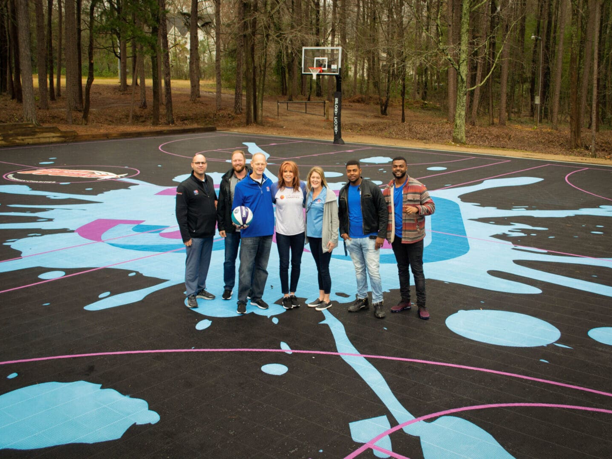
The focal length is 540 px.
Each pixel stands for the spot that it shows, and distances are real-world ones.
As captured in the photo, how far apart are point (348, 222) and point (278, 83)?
48.2 meters

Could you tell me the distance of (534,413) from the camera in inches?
175

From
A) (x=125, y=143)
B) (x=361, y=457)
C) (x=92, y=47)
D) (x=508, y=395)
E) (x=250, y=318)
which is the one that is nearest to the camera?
(x=361, y=457)

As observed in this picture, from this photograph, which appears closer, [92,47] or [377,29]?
[92,47]

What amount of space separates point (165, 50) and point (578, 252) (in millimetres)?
26461

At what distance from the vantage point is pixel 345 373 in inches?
200

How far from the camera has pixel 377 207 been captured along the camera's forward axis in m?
6.17

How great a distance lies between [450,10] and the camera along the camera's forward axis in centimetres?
3383

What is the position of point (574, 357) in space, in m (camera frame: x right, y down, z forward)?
(2.69, 1.28, 5.45)

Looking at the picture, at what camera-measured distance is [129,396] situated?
4623mm

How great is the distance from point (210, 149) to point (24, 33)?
9.90 metres

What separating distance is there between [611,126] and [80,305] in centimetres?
4454

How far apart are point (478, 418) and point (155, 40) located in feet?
94.5

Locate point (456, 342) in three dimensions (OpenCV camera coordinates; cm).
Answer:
(159, 120, 576)

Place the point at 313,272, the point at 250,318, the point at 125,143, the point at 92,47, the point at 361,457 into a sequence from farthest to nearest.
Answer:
the point at 92,47 → the point at 125,143 → the point at 313,272 → the point at 250,318 → the point at 361,457

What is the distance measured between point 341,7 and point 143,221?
104 feet

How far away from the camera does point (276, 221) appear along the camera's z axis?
7.10 meters

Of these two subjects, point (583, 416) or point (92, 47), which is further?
point (92, 47)

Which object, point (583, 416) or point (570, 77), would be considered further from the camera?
point (570, 77)

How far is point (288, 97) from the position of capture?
44.7m

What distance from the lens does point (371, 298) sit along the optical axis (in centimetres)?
710

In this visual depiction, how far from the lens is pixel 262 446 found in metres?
3.99

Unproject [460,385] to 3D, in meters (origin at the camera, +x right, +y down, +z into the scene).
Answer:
(1.38, 1.40, 4.87)
